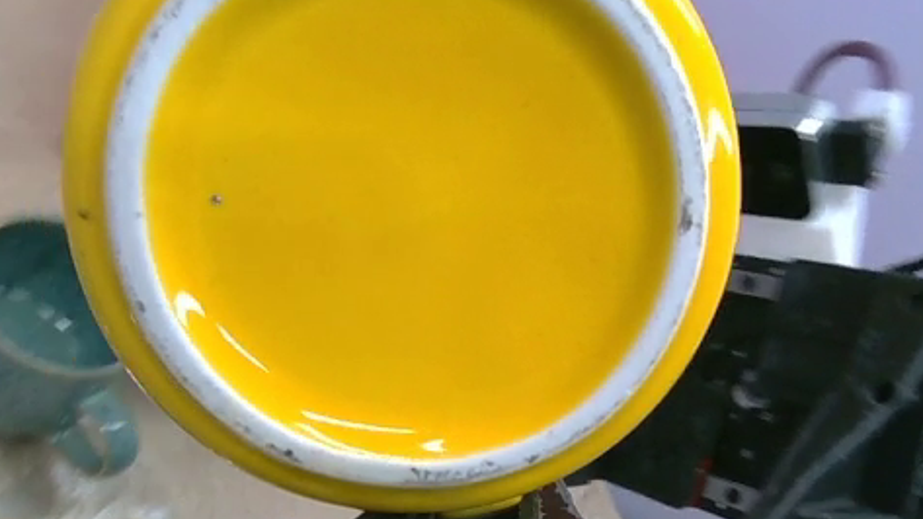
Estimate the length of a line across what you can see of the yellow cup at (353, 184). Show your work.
Real span ~ 8.0 cm
Edge pixels: (67, 184), (736, 184)
Span in pixels = 736 - 67 = 669 px
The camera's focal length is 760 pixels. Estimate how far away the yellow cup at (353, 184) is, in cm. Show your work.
Depth = focal length * real span / span in pixels = 760 * 8.0 / 669 = 9.1 cm
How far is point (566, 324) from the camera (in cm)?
9.8
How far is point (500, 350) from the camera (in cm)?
9.9
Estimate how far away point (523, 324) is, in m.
0.10
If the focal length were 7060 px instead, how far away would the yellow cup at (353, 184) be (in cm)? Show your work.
Depth = focal length * real span / span in pixels = 7060 * 8.0 / 669 = 84.4 cm
